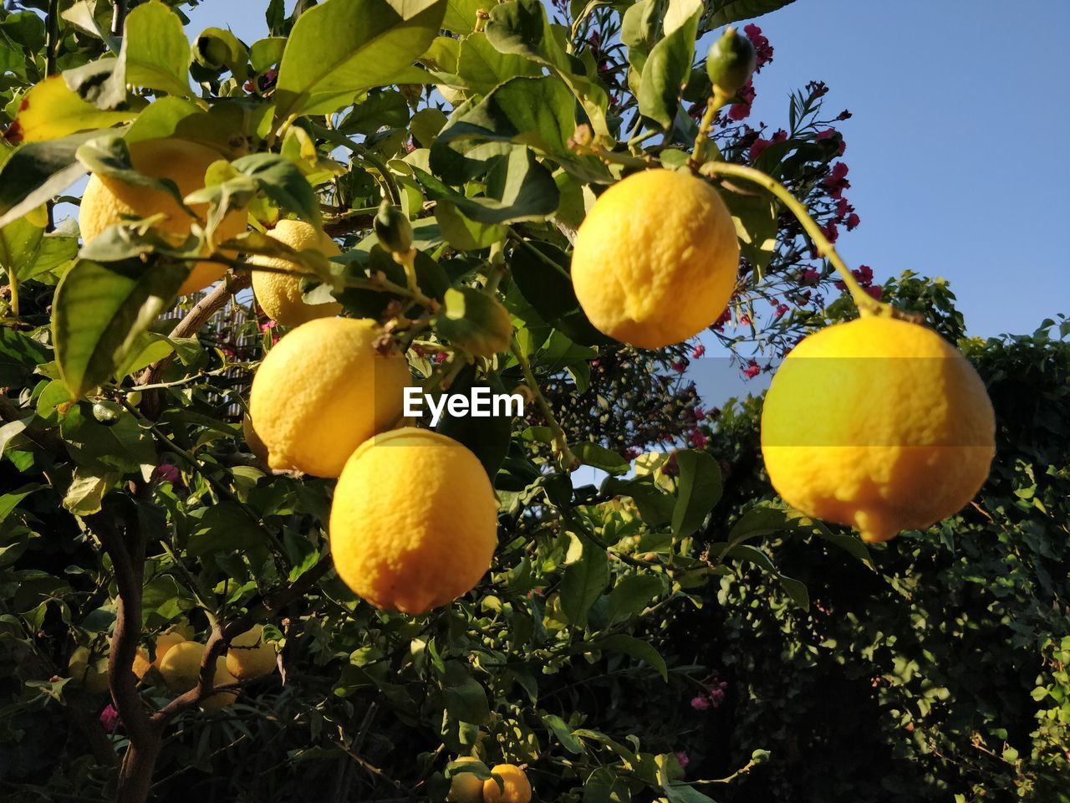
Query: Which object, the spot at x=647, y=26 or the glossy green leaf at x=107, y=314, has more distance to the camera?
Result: The farther one is the spot at x=647, y=26.
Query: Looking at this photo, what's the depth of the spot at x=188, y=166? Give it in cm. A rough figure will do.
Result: Roughly 41 centimetres from the viewpoint.
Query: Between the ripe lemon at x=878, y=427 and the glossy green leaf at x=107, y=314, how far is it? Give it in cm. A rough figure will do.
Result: Somewhere around 25 centimetres.
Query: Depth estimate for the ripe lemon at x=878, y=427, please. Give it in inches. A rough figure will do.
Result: It's about 14 inches away.
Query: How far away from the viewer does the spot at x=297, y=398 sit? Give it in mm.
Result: I'd estimate 391 millimetres.
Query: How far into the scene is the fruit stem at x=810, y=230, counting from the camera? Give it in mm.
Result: About 352 millimetres.
